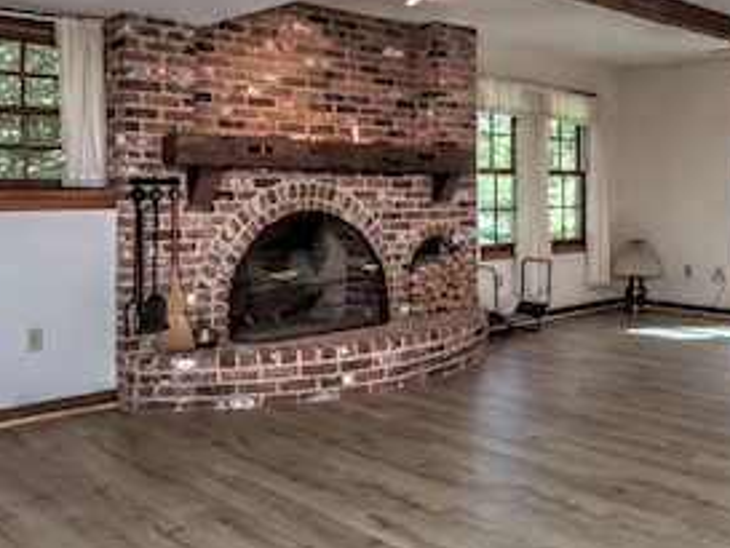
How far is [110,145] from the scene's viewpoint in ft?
16.4

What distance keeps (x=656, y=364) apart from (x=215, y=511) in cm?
341

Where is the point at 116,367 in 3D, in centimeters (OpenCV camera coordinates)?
(-139, 51, 506)

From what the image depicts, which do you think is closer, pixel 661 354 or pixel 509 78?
pixel 661 354

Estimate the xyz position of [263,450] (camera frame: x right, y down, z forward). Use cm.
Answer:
(-45, 80, 405)

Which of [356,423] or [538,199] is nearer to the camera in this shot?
[356,423]

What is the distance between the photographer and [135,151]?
4.94 metres

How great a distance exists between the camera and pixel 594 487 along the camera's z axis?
11.1 ft

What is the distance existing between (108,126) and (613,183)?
5130 millimetres

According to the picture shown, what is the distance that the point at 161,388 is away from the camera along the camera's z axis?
15.9 ft

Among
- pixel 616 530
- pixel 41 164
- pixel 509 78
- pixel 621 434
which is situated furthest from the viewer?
pixel 509 78

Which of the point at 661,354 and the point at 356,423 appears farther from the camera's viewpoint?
the point at 661,354

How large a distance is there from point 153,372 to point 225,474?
4.18 ft

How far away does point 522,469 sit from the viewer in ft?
11.9

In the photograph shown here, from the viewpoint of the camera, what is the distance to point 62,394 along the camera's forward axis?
4914mm

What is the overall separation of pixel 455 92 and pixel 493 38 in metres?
0.92

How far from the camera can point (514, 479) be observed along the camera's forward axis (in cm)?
352

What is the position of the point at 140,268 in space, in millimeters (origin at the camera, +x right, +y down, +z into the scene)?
(-1254, -50, 4977)

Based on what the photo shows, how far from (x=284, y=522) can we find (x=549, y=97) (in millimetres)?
5087

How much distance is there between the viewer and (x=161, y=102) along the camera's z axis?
498 cm

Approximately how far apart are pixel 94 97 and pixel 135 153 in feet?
1.26

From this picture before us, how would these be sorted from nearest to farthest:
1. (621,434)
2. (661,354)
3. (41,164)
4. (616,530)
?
1. (616,530)
2. (621,434)
3. (41,164)
4. (661,354)

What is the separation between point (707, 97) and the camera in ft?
24.6
